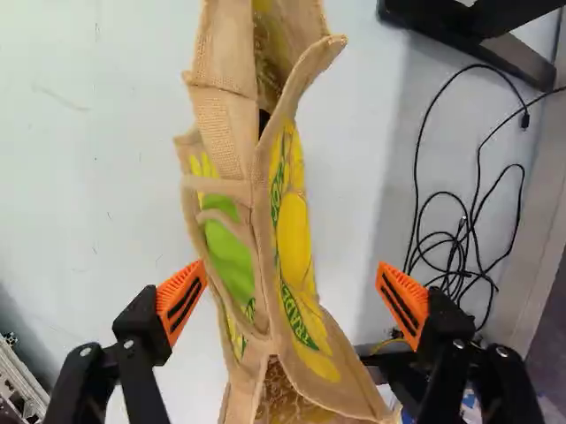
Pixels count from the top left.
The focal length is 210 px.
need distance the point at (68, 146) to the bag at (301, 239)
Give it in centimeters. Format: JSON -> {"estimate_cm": 44.7}
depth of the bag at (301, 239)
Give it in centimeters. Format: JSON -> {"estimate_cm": 39.3}
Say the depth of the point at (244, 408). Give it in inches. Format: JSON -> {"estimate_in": 8.3}
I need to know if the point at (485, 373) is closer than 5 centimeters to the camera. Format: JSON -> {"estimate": false}
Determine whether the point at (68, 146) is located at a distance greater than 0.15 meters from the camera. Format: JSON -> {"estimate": true}
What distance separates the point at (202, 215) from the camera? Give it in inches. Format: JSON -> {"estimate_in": 14.2}
